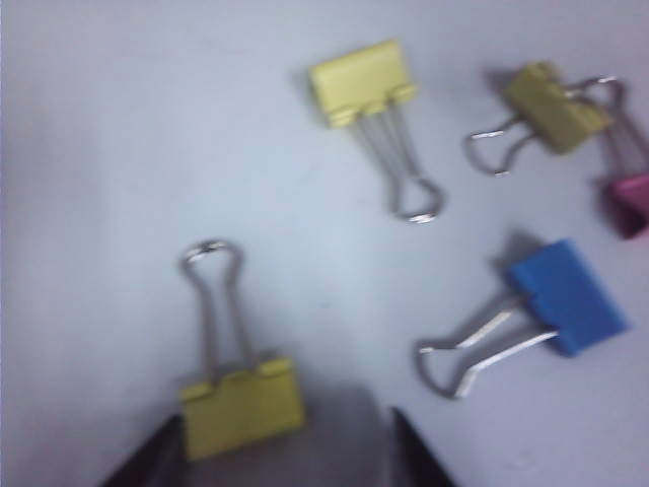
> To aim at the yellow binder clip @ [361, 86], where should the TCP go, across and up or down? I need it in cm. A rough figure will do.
right: 2, up: 6
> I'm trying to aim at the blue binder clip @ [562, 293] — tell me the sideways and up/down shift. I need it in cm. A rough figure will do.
right: 6, up: 2
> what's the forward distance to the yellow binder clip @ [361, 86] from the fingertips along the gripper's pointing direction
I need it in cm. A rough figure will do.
5
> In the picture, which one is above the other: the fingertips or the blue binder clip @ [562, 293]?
the blue binder clip @ [562, 293]
